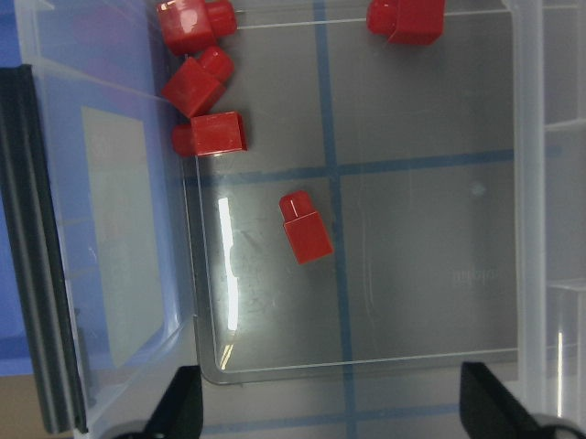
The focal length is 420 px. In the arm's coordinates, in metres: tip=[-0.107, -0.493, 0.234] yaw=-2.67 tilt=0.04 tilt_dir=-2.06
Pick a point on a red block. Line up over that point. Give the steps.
Red block: at (306, 230)
Spot straight below the gripper: (303, 260)
Offset right in the image ≈ 0.002 m
Offset up in the image ≈ 0.032 m
Image right, in the arm's axes = (cos(yaw), sin(yaw)) = (cos(-2.67), sin(-2.67)) = (-0.891, -0.454)
Image up, in the arm's axes = (-sin(yaw), cos(yaw)) = (0.454, -0.891)
Move = offset right × image right + offset up × image up = 0.002 × (-0.891, -0.454) + 0.032 × (0.454, -0.891) = (0.013, -0.029) m
Goal = tip + move = (-0.107, -0.493) + (0.013, -0.029) = (-0.094, -0.522) m
Distance to move = √(0.013² + (-0.029)²) = 0.032 m
Lined up already (within 0.02 m)? 0.032 ≥ 0.02, so no
